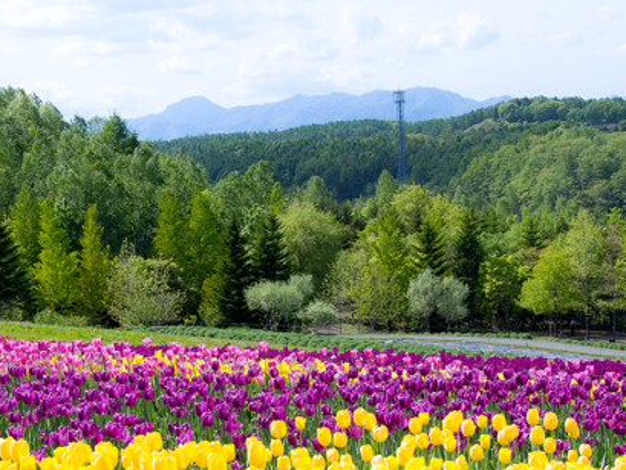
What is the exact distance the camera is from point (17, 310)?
5975cm

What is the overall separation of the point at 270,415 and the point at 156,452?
168 inches

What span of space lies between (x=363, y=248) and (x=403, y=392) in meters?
63.8

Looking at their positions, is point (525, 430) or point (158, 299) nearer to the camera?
point (525, 430)

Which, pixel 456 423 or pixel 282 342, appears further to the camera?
pixel 282 342

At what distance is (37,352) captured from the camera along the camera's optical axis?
45.3 ft

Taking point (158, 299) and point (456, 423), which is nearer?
point (456, 423)

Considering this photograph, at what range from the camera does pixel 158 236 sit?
65800 millimetres

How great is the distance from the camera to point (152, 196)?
256 ft

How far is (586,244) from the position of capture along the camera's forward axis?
227ft

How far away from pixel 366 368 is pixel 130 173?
7163cm

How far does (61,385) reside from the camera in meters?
10.0

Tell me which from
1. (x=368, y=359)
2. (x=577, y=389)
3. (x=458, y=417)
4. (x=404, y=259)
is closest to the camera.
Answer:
(x=458, y=417)

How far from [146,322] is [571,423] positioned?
4723 centimetres

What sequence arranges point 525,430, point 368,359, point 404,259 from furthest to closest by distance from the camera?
point 404,259, point 368,359, point 525,430

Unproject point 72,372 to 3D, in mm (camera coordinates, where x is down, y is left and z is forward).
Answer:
(1596, 2757, 11295)

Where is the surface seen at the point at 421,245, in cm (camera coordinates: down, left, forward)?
(88, -799, 7215)

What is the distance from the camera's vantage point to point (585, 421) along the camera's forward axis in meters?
9.11

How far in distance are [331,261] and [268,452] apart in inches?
2793

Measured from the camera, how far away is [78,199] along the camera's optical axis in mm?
70378

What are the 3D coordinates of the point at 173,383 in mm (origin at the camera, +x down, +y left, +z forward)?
(1621, 1508, 10618)

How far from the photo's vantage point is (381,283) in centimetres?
6686

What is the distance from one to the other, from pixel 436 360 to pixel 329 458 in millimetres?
7045
